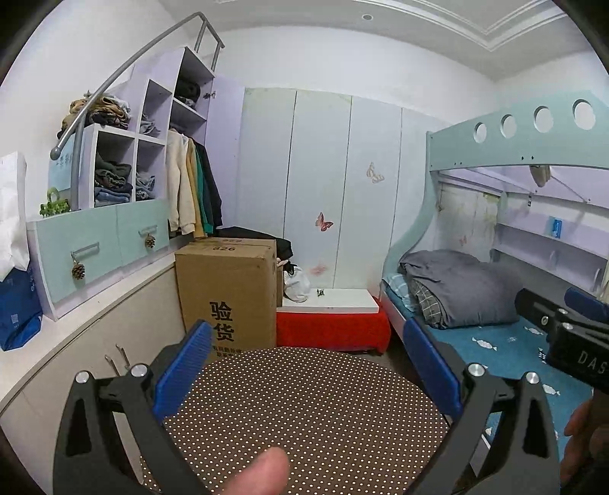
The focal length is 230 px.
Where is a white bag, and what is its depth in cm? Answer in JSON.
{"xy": [297, 289], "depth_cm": 150.6}
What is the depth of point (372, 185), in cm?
157.7
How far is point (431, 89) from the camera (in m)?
1.367
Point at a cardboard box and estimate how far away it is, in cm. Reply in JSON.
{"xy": [227, 282], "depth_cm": 97.0}
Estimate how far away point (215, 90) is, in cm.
126.4
